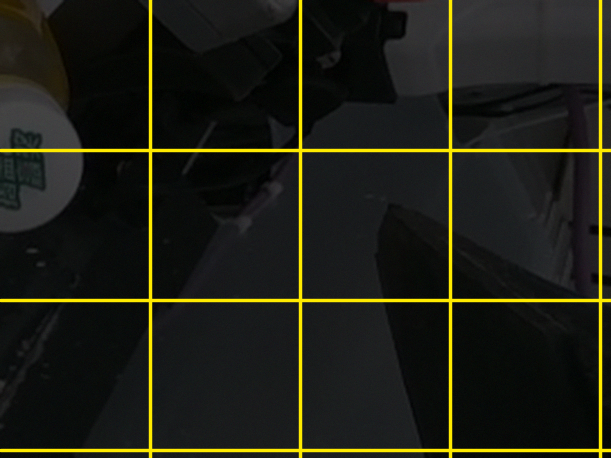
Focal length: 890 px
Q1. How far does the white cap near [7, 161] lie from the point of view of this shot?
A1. 17.4 centimetres.

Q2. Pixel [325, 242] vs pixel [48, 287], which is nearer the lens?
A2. Pixel [48, 287].

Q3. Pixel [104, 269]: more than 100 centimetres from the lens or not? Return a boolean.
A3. False

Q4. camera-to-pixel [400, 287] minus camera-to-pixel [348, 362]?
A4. -49.8 centimetres.

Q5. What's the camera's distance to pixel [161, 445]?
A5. 48.9 centimetres.

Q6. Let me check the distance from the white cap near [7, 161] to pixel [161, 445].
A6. 34.1 centimetres.

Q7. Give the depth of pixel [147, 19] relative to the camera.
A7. 24.9 centimetres.

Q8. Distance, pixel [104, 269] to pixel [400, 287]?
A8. 33.1 centimetres.

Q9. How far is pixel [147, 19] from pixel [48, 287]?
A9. 21.6 centimetres.

